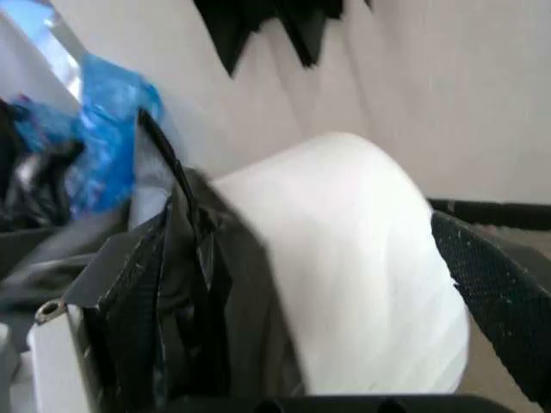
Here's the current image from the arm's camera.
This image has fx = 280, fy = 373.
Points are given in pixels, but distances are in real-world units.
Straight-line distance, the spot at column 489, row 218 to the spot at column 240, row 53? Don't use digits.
five hundred thirty-five millimetres
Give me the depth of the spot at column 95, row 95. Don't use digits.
six hundred sixty-three millimetres
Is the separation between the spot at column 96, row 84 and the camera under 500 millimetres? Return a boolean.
false
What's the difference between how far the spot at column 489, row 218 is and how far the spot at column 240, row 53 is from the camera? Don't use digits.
one hundred fifteen millimetres
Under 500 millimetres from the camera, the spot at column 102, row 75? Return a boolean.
false
